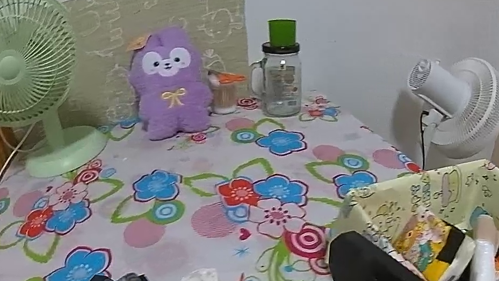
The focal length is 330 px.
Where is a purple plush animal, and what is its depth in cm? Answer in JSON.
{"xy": [172, 90], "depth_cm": 55.9}
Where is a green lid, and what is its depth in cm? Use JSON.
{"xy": [282, 33], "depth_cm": 55.8}
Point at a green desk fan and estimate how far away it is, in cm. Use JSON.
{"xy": [17, 77], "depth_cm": 36.2}
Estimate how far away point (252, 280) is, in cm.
31.8
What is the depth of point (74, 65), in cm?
42.6
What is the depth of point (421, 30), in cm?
78.4
